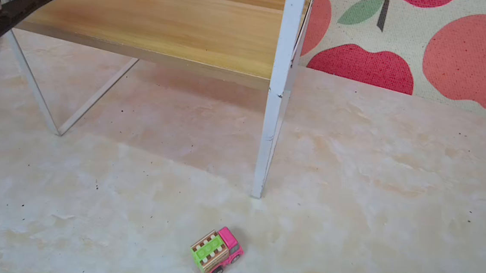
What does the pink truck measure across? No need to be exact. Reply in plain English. Around 0.04m across.
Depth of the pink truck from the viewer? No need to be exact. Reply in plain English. Estimated at 0.26m.
